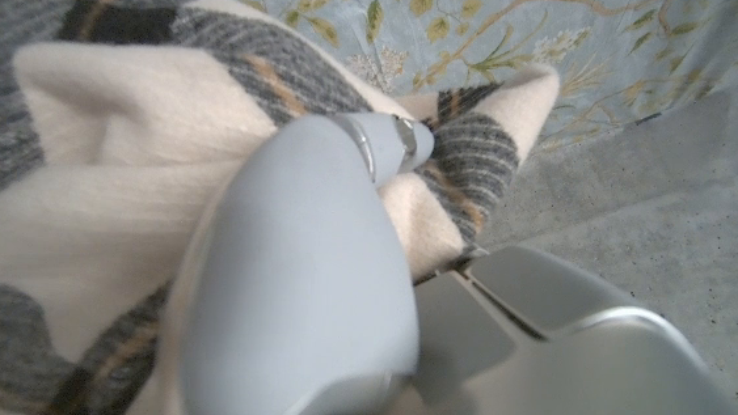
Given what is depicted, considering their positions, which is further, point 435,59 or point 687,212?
point 687,212

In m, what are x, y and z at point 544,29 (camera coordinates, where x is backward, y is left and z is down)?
(-0.466, -0.257, -0.240)

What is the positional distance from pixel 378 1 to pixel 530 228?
2.200 feet

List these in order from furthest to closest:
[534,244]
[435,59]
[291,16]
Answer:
[534,244]
[435,59]
[291,16]

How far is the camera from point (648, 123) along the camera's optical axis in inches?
30.67

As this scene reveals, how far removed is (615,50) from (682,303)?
0.511m

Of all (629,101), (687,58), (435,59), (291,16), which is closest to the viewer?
(291,16)

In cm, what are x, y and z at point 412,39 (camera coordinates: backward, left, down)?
(-42.9, -5.9, -21.6)

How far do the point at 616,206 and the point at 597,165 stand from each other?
10.5cm

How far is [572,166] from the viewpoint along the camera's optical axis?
0.818 m

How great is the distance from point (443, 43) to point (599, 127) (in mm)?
540

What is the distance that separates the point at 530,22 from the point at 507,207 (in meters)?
0.494

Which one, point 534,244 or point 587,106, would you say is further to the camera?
point 534,244

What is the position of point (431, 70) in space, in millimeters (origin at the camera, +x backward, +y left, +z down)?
(-481, -97, -199)

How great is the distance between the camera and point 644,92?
2.178ft

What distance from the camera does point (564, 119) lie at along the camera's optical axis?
0.689 metres

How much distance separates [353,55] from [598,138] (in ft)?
2.310

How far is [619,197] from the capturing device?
29.92 inches

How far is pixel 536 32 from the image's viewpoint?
0.467 m

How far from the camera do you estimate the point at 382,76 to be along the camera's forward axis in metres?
0.469

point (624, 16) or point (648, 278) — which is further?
point (648, 278)

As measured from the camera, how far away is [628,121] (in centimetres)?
75.5

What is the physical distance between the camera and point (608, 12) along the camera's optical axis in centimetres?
46.6
